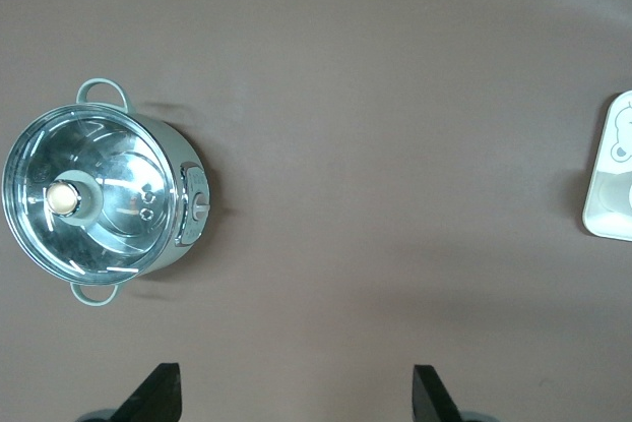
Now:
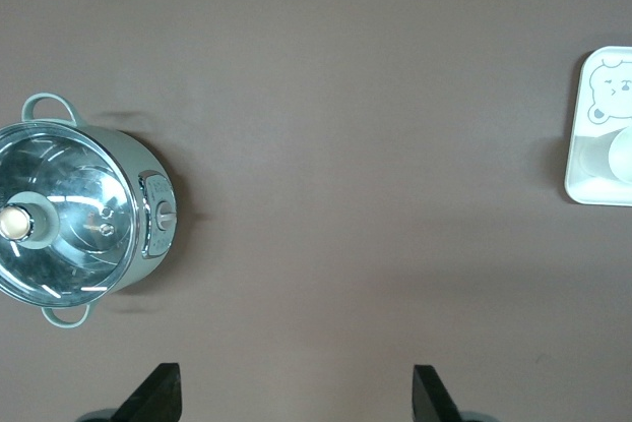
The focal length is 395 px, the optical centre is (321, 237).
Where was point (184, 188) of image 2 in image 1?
[217, 182]
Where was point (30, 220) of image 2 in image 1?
[78, 197]
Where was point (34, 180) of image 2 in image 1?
[76, 160]
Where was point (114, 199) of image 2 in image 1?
[148, 186]
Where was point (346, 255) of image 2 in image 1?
[367, 263]
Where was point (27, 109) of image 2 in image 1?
[82, 92]
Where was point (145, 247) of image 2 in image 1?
[179, 235]
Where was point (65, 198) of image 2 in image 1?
[103, 180]
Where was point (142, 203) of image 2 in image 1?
[182, 193]
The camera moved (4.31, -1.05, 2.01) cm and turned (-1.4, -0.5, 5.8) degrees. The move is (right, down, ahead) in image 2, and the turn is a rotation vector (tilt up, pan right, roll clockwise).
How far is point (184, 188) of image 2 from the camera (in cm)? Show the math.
Match in image 1: (217, 182)
Lens distortion: small
With the camera's turn undone = (217, 182) rotated by (1.4, 0.5, -5.8) degrees = (215, 183)
Shift in x = 215 − 184 = 31 px
Pixels from centre = 215 − 321 = -106 px
Depth = (focal length × move right − pixels from centre × move ahead) / shift = (395 × 4.31 − (-106) × 2.01) / 31 = (1702.45 − (-213.06)) / 31 = 1915.51 / 31 = 61.8 cm
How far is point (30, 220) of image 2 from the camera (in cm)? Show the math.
Match in image 1: (78, 197)
Lens distortion: small
With the camera's turn undone = (78, 197) rotated by (1.4, 0.5, -5.8) degrees = (79, 212)
Shift in x = 79 − 30 = 49 px
Pixels from centre = 79 − 321 = -242 px
Depth = (focal length × move right − pixels from centre × move ahead) / shift = (395 × 4.31 − (-242) × 2.01) / 49 = (1702.45 − (-486.42)) / 49 = 2188.87 / 49 = 44.7 cm
